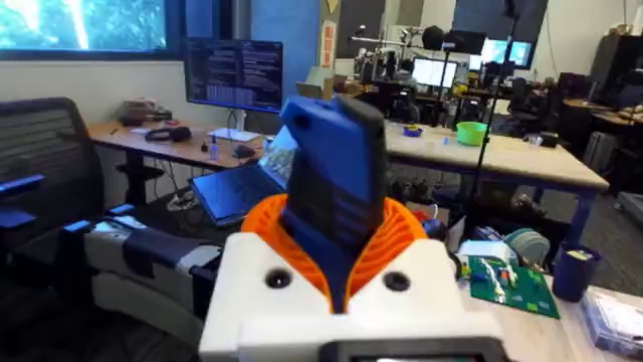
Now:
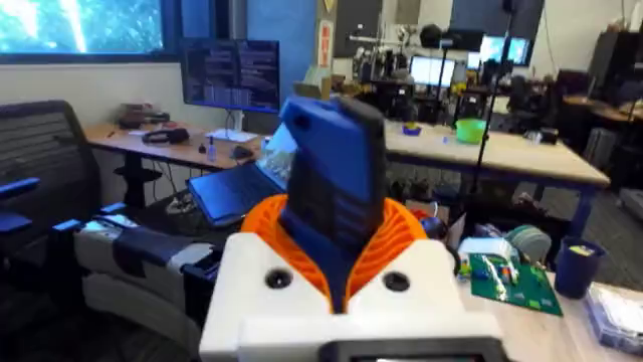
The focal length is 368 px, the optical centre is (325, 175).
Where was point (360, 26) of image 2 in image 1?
[362, 27]
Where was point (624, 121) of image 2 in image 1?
[624, 124]
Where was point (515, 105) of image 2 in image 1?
[516, 107]
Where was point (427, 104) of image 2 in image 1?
[428, 105]
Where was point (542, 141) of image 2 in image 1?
[542, 144]
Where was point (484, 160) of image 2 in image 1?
[484, 162]
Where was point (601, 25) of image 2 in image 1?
[602, 30]
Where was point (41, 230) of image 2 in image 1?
[45, 227]
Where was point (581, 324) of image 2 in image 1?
[577, 327]
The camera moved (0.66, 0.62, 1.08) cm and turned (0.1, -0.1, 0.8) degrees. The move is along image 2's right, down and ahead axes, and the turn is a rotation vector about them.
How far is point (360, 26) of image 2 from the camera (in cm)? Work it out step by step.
In image 1: (362, 27)
Lens distortion: small
Without the rotation = (362, 27) rotated by (-0.1, 0.1, -0.8) degrees = (361, 27)
Disparity in x = 361 - 360 = 1 px, too small to triangulate
Depth: about 574.4 cm
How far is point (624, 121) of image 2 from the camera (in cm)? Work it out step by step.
In image 1: (624, 124)
Lens distortion: small
Without the rotation = (624, 124) rotated by (-0.1, 0.1, -0.8) degrees = (624, 120)
Disparity in y = 120 - 121 = -1 px, too small to triangulate
Depth: about 414.8 cm
